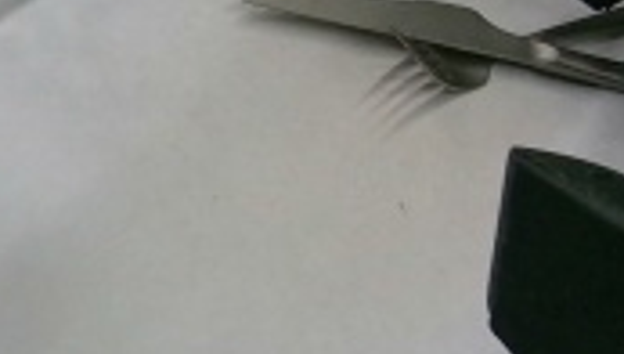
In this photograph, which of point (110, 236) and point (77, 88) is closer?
point (110, 236)

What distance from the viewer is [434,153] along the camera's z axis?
0.292 meters

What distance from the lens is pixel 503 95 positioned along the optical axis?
12.66 inches

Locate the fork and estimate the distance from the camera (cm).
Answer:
(431, 70), 31.1 cm

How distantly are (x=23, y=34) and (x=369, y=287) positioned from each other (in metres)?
0.141

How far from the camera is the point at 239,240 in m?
0.244

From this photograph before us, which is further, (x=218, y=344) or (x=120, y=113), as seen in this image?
(x=120, y=113)

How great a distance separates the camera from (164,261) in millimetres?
230

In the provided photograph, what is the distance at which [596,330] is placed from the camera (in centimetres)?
9.1

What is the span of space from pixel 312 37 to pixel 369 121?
40 millimetres

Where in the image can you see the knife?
(384,19)

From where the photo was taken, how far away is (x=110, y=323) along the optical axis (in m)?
0.213

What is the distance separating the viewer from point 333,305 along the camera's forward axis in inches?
9.60

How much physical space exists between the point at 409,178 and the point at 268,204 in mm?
54

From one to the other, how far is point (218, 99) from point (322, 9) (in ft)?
0.197

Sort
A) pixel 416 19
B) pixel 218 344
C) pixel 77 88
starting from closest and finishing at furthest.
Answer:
pixel 218 344
pixel 77 88
pixel 416 19

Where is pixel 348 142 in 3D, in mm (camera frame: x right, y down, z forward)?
(11, -12, 281)

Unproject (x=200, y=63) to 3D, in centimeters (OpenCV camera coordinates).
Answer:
(-4.0, -4.0, 27.6)

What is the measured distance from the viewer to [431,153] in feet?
0.957
